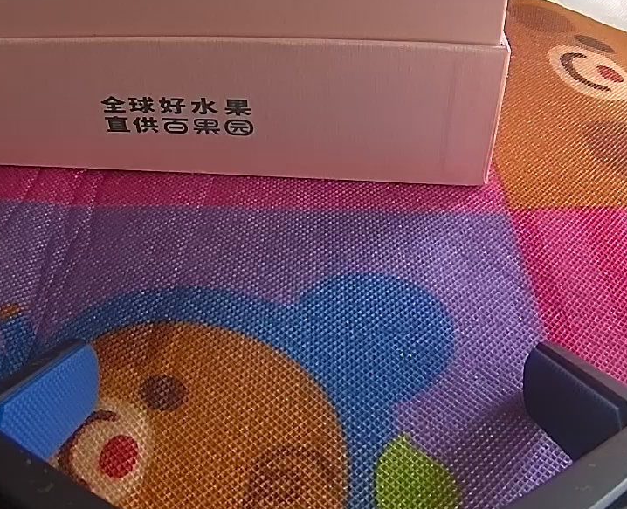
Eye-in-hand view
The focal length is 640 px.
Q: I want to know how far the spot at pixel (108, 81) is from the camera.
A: 0.187 m
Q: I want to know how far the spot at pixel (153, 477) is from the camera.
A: 0.135 m
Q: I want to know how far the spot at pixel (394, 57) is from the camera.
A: 0.177 m
